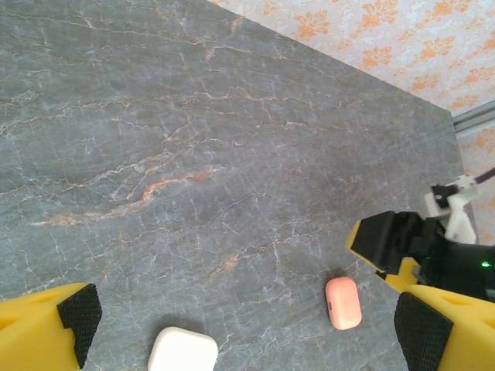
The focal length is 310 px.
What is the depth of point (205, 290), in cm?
30.8
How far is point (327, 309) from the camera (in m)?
0.38
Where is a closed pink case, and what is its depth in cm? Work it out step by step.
Position in the image: (343, 302)
Endpoints: (339, 278), (347, 329)
Span in pixels = √((347 − 339)² + (329 − 278)²) = 52 px
Real span ≈ 5.9 cm
Depth = focal length × real span / span in pixels = 310 × 5.9 / 52 = 35.2 cm
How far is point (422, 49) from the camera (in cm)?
50.0
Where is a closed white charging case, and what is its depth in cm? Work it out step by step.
Position in the image: (182, 352)
Endpoints: (152, 348), (217, 348)
Span in pixels = 217 − 152 = 65 px
Real span ≈ 5.9 cm
Depth = focal length × real span / span in pixels = 310 × 5.9 / 65 = 28.1 cm
